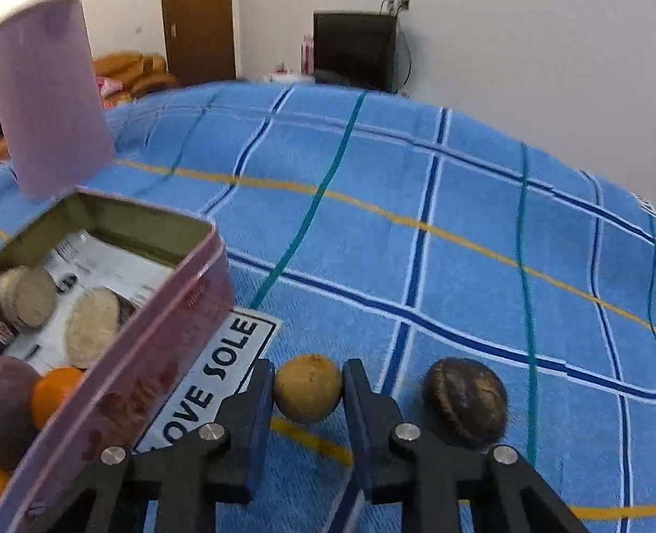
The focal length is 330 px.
Which would the camera see as farther away: the spot at (379, 22) or the spot at (231, 391)?
Farther: the spot at (379, 22)
What is the depth value of the spot at (280, 129)? (in mm)
Around 274 mm.
Depth reading at the spot at (347, 267)? (in mm)
Close to 191 mm.
Q: distance between the spot at (280, 129) and the spot at (347, 267)? (in mm)
About 157 mm, straight-line.
Determine whether the spot at (478, 178) is located at a distance greater than 100 mm from the camera.
yes
From the camera, how far is the spot at (308, 72)? (in mm)
The depth is 2061 mm.
How far apart are the spot at (379, 22) and the spot at (478, 178) in real space, point to point? (in mm)
That's roughly 1563 mm.
How long would a straight line from the spot at (46, 431) to the spot at (231, 391) be? (in mm)
Best guess: 81 mm.
